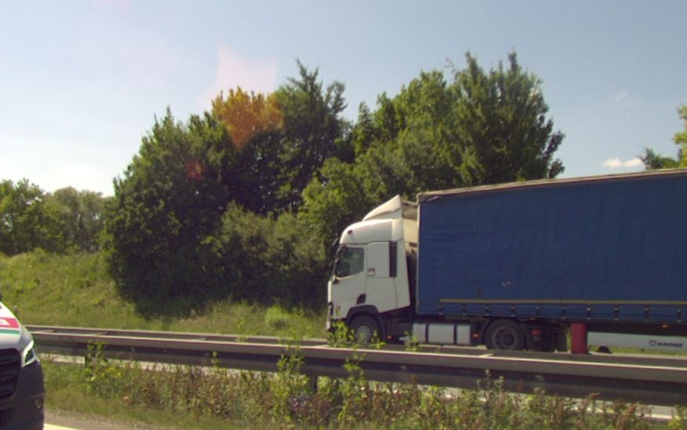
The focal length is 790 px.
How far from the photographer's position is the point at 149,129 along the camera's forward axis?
4411 cm

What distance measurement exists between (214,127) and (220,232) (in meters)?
11.1

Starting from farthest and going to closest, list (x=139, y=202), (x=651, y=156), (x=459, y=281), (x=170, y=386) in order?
(x=139, y=202) > (x=651, y=156) > (x=459, y=281) > (x=170, y=386)

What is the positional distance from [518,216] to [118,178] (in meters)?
32.0

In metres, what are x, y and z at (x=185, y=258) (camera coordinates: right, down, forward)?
(-8.51, 2.26, 41.40)

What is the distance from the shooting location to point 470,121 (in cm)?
3231

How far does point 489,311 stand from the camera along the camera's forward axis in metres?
19.0

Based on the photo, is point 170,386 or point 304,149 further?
point 304,149

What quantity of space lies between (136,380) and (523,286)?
11588 millimetres

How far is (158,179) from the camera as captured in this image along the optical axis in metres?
43.3

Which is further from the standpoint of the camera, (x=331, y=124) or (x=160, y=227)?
(x=331, y=124)

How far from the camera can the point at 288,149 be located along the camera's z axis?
44.1 m

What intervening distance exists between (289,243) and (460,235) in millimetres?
18469

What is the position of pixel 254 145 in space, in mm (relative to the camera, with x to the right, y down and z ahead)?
(-5358, -4033, 46806)

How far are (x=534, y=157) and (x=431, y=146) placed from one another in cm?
509

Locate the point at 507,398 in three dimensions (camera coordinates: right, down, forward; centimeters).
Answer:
(155, 172, 771)

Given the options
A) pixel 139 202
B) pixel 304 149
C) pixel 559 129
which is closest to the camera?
pixel 559 129

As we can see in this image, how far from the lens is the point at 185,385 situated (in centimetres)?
939

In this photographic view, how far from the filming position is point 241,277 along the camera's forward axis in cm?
3888

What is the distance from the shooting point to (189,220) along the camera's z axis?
4100cm

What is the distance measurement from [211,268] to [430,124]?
515 inches

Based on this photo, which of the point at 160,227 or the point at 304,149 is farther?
the point at 304,149

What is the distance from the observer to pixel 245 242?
38295mm
